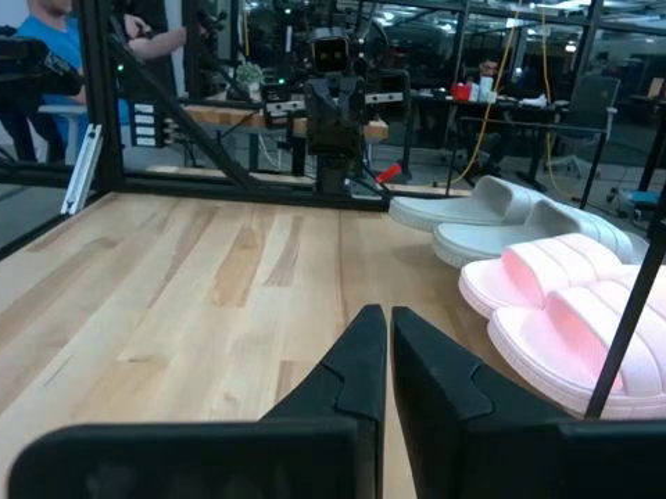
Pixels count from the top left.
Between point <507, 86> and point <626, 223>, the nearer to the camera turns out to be point <626, 223>.
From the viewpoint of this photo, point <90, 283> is 0.473 m away.
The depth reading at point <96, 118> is 0.702 m.
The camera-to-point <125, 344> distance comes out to 0.386 m.
